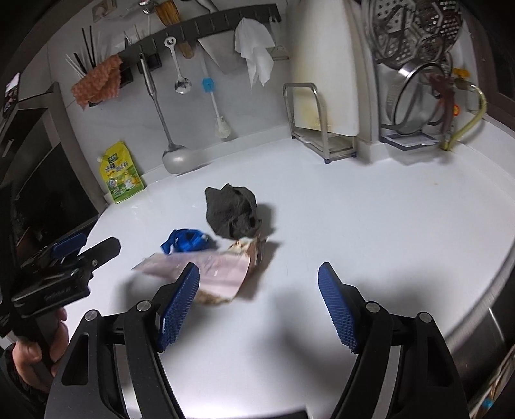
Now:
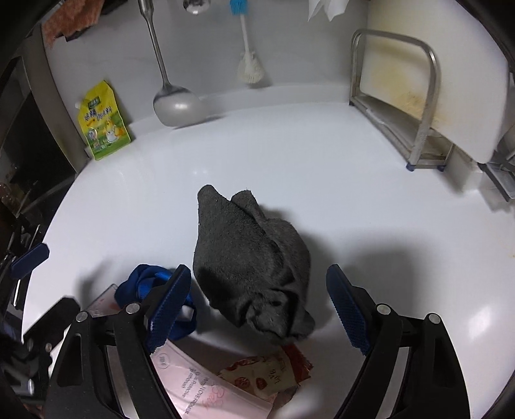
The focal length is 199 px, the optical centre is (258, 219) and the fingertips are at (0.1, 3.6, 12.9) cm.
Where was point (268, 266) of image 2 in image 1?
[238, 201]
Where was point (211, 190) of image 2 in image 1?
[210, 188]
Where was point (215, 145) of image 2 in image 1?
[207, 179]
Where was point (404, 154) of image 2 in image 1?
[321, 155]
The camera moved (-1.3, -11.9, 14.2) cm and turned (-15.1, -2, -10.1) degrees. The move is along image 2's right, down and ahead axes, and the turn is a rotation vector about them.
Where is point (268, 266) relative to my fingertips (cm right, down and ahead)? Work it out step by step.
Match in image 1: (238, 201)
Lens distortion: small
Without the rotation = (238, 201) rotated by (15.1, 2, 10.1) degrees = (252, 143)
Disparity in y = 143 - 266 = -123 px
Pixels from centre = 143 - 219 = -76 px
Depth = (focal length * move down - pixels from centre * move ahead) / disparity = (199 * (-11.9) - (-76) * 14.2) / (-123) = (-2368.1 - (-1079.2)) / (-123) = -1288.9 / (-123) = 10.5 cm
Right of the camera = (x - centre x) * depth / focal length = (268 - 258) * 10.5 / 199 = 0.5 cm
Down from the camera = (y - centre y) * depth / focal length = (266 - 219) * 10.5 / 199 = 2.5 cm
Offset = (right, down, depth) - fingertips = (0.5, 2.5, 10.5) - (0.1, 3.6, 12.9) = (0.4, -1.1, -2.4) cm
Is that point where the fingertips would close? maybe
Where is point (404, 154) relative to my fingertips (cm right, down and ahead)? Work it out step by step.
Match in image 1: (321, 155)
Lens distortion: too large to triangulate
Estimated depth ~ 20.2 cm
Right of the camera ~ 19.6 cm
Down from the camera ~ -8.7 cm
Offset = (right, down, depth) - fingertips = (19.6, -8.7, 20.2) - (0.1, 3.6, 12.9) = (19.5, -12.3, 7.3) cm
Is that point where the fingertips would close? no
